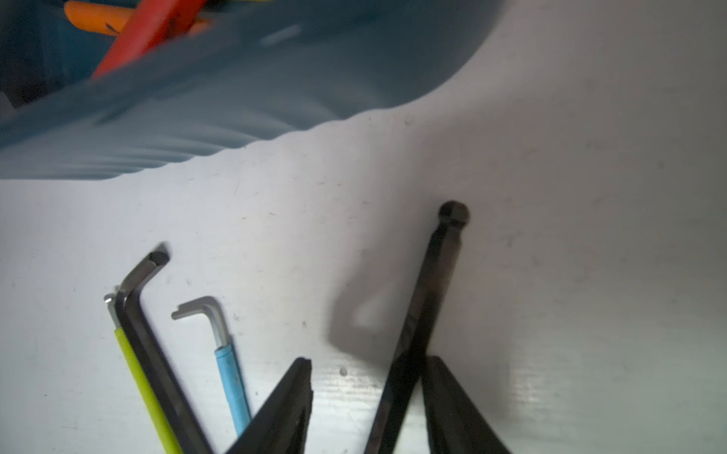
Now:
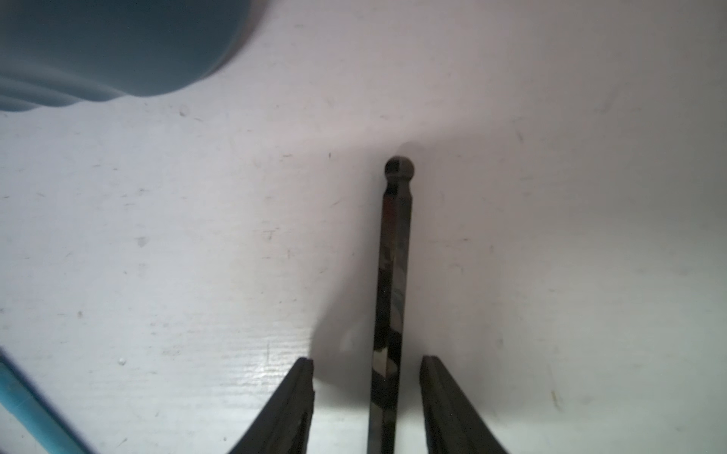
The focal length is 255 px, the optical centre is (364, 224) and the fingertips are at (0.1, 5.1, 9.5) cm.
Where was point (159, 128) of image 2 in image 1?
[383, 139]
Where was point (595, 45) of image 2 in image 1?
out of view
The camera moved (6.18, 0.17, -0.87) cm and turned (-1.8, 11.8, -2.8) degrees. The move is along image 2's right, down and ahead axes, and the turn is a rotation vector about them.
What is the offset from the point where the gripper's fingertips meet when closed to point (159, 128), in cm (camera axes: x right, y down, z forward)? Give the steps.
Same point in image 1: (383, 139)
Lens distortion: small
Without the rotation = (383, 139) rotated by (1.8, -11.8, 2.8) degrees = (335, 129)
Parallax in x = 335 - 159 = 176 px
Pixels from centre = 335 - 364 = -29 px
Depth = (focal length * move right - pixels from centre * move ahead) / parallax = (255 * 6.18 - (-29) * (-0.87)) / 176 = (1575.9 - 25.23) / 176 = 1550.67 / 176 = 8.8 cm
Right of the camera ≈ -7.1 cm
Down from the camera ≈ -3.1 cm
From the fingertips = (right, down, depth) - fingertips = (-7.1, -3.1, 8.8) - (0.1, 5.1, 9.5) = (-7.2, -8.2, -0.7) cm
Is that point where the fingertips would close? no
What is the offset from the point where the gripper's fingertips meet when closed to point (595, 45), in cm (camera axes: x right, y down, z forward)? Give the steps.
Same point in image 1: out of view, so can't triangulate
Depth ≈ 8.1 cm
Right of the camera ≈ 7.4 cm
Down from the camera ≈ -5.3 cm
From the fingertips = (right, down, depth) - fingertips = (7.4, -5.3, 8.1) - (0.1, 5.1, 9.5) = (7.3, -10.4, -1.4) cm
Is that point where the fingertips would close? no
